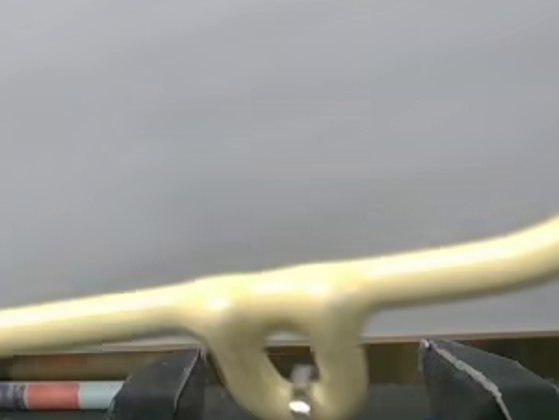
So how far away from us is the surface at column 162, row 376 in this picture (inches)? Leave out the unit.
3.1
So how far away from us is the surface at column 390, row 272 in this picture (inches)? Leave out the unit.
3.2
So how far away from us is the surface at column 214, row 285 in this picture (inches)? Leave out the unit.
3.4
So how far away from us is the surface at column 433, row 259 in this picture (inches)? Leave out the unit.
3.2
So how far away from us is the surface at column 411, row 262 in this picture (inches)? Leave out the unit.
3.2
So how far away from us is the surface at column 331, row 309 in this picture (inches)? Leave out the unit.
3.1
